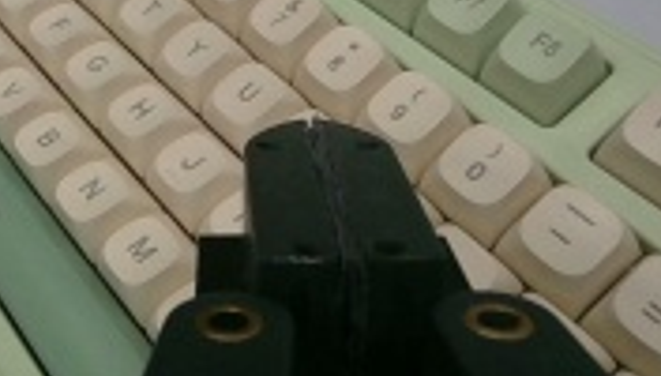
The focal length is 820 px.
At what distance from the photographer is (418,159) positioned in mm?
157

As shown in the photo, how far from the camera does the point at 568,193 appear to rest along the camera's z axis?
0.15m

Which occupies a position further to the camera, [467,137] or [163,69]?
[163,69]

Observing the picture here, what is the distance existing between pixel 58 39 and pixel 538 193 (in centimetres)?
11.4

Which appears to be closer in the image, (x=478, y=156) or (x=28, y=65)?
(x=478, y=156)

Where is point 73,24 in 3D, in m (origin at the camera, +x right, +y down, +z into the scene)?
(-0.062, -0.039, 0.189)

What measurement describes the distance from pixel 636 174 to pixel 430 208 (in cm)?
3.6

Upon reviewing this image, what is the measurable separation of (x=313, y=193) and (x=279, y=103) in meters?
0.08

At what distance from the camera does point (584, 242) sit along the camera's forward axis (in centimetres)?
14.1

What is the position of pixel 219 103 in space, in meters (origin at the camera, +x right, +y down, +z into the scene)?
(-0.024, -0.018, 0.170)

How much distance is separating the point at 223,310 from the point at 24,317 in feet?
0.31

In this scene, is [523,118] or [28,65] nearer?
[523,118]

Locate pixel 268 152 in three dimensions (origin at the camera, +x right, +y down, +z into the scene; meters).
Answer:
(-0.008, -0.004, 0.098)

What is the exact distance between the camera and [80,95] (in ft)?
0.59

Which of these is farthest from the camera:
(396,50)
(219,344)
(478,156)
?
(396,50)

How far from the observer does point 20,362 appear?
5.88 inches

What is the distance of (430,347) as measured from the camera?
7.0cm

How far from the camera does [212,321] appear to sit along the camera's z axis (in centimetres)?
7.1

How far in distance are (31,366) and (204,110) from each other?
0.06m

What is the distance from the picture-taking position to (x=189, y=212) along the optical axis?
0.16m

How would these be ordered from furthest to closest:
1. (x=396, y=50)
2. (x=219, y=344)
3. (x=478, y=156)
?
(x=396, y=50) > (x=478, y=156) > (x=219, y=344)

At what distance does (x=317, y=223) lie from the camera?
81mm
